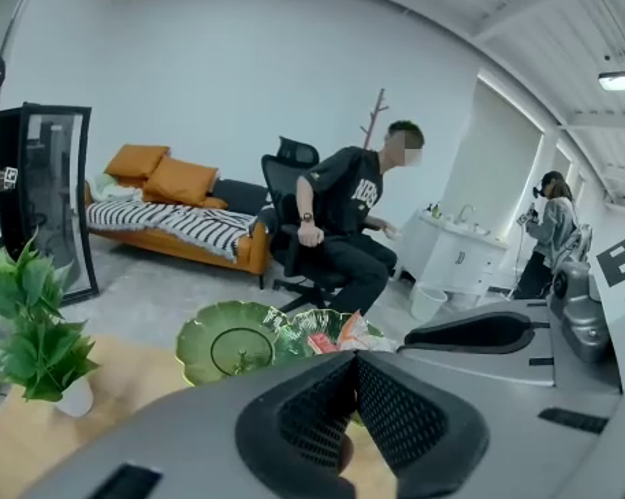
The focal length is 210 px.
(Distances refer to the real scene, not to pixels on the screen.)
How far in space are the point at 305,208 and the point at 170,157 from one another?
1526 mm

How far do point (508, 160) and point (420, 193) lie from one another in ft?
4.507

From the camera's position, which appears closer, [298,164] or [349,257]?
[349,257]

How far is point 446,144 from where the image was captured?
1675mm

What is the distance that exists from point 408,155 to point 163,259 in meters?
1.908

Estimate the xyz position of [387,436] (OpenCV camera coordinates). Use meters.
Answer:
(0.028, 0.080, 0.066)

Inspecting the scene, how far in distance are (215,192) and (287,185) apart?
2.806ft

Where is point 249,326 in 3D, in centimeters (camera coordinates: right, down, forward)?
(-12.0, 14.1, 37.8)

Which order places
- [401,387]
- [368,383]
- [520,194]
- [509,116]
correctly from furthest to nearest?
1. [520,194]
2. [509,116]
3. [368,383]
4. [401,387]

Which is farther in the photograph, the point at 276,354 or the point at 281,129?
the point at 281,129

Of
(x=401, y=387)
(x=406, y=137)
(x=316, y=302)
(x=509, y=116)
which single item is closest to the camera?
(x=401, y=387)

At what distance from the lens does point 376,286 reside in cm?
99.1

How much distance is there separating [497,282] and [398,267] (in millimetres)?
1714

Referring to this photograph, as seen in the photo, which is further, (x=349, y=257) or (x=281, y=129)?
(x=281, y=129)

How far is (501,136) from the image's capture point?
1.621m

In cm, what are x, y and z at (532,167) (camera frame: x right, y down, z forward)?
(291.4, -115.7, 173.2)

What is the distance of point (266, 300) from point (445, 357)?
1.436 metres

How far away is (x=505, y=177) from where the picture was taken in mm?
1783

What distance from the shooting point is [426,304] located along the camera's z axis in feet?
4.825

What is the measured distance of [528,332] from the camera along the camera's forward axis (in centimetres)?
7.9

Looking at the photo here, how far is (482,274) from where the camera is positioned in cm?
167.9

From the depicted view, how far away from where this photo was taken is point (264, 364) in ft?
1.052

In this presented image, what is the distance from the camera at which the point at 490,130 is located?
1.611 meters
